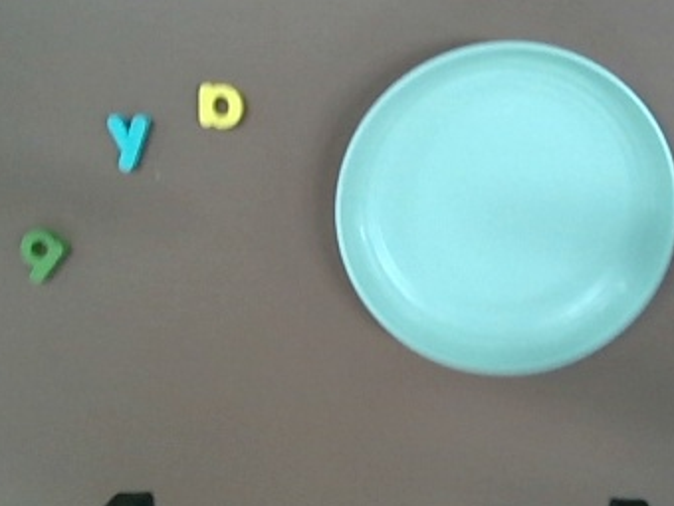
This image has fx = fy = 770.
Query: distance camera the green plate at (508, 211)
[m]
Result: Its depth is about 0.453 m.
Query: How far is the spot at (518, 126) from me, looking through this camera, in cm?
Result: I'd estimate 43.6 cm.
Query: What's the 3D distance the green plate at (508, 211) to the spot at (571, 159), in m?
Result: It comes to 0.048 m.
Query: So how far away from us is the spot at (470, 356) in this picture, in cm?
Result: Approximately 47.4 cm.
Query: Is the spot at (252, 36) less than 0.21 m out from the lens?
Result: no
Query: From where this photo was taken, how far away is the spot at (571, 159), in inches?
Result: Around 17.2 in.
